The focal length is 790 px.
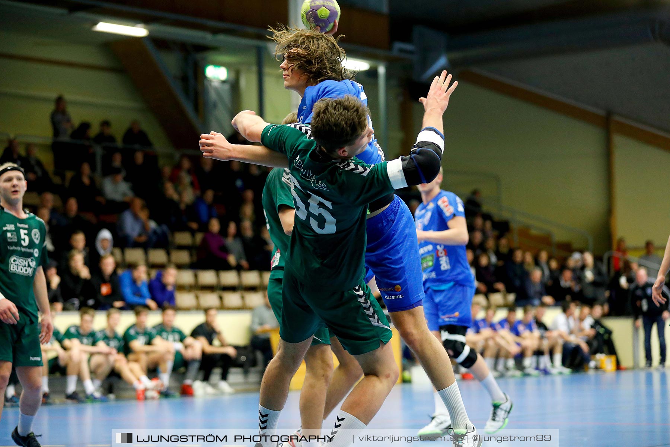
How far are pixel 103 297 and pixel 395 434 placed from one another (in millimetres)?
7395

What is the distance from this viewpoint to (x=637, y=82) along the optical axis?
23531 mm

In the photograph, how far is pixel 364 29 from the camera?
58.3 feet

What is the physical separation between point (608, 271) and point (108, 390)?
17.1 m

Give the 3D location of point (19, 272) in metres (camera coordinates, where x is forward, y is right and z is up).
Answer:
(5.58, -2.23, -0.34)

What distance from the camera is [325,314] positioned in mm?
3770

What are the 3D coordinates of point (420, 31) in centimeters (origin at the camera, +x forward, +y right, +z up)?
(2209, 238, 536)

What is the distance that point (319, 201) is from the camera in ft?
12.0

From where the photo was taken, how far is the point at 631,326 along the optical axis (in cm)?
1902

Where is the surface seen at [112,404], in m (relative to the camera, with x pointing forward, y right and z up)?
(10.49, -2.95, -2.40)

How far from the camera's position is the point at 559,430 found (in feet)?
19.9

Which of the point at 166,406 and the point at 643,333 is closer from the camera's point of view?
the point at 166,406

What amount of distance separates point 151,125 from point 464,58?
8.63 meters

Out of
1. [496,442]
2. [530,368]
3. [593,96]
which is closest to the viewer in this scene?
[496,442]

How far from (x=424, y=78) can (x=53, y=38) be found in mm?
9968

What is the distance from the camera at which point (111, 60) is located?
20297 millimetres

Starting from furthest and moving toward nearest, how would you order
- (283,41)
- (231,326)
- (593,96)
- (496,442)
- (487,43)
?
1. (593,96)
2. (487,43)
3. (231,326)
4. (496,442)
5. (283,41)

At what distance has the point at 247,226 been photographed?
1582cm

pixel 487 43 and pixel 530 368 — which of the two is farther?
pixel 487 43

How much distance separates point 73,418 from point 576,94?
20.7 m

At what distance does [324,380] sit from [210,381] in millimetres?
8969

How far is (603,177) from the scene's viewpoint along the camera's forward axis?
25.6m
